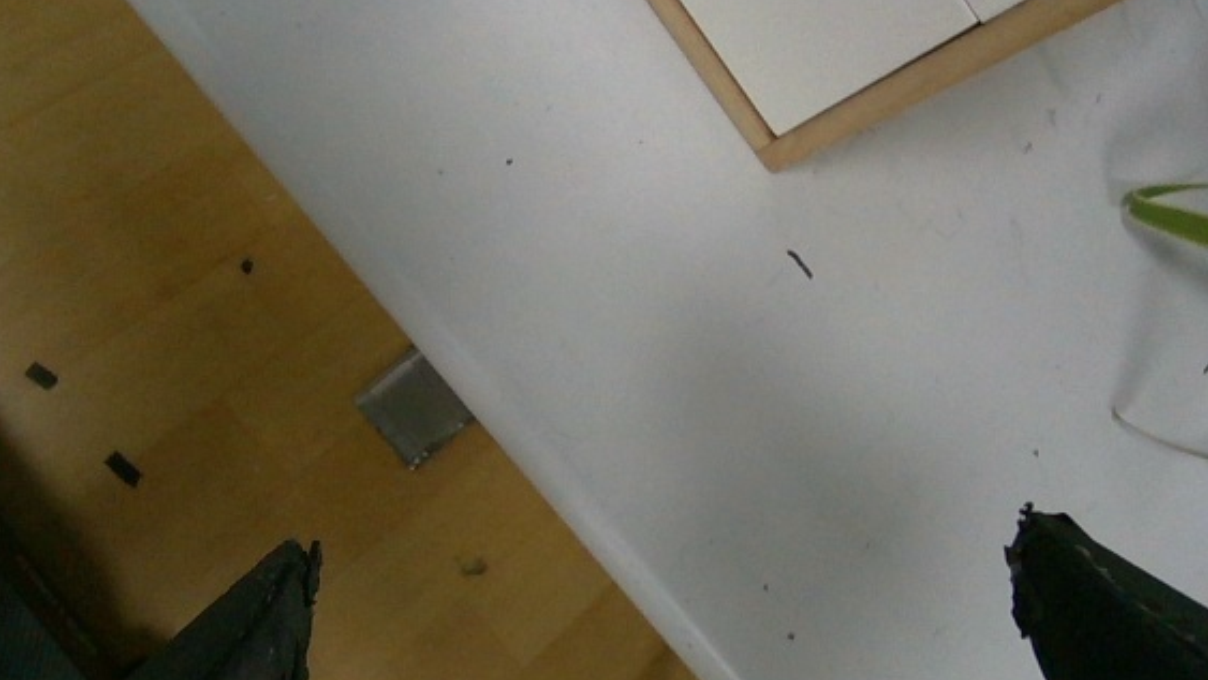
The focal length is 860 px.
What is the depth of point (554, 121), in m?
0.321
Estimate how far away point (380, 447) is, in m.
1.001
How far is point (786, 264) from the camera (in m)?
0.352
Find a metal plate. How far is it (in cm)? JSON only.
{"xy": [413, 410], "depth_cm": 101.4}
